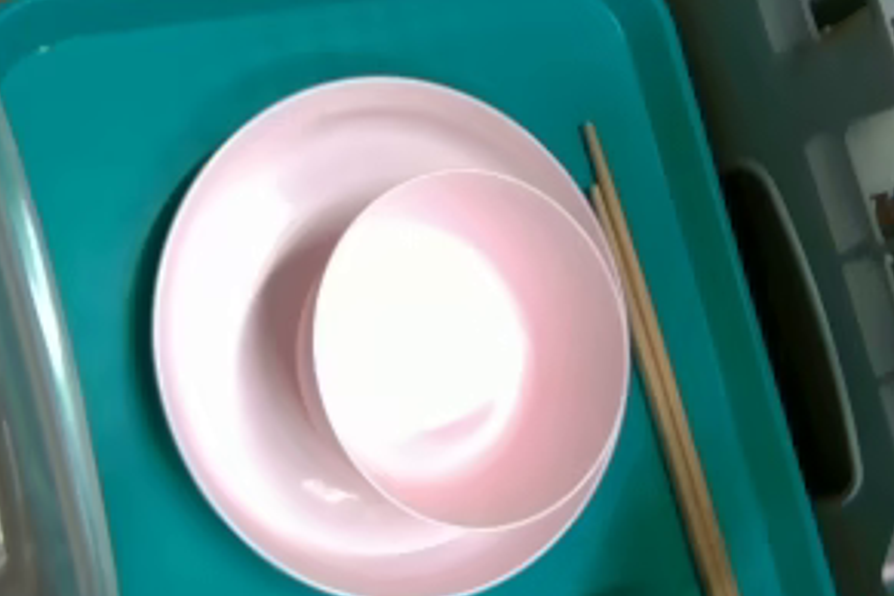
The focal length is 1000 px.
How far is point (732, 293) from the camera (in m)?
0.431
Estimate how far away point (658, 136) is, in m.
0.436
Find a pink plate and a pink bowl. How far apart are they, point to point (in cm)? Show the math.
Pink plate: at (379, 130), depth ≈ 36.6 cm
Pink bowl: at (468, 305), depth ≈ 37.9 cm
Gap in the image plane ≈ 7.2 cm
Depth gap = 37.9 - 36.6 = 1.3 cm
Total distance = sqrt(gap in the image plane^2 + depth gap^2) = sqrt(7.2^2 + 1.3^2) = 7.3 cm
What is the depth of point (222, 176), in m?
0.335
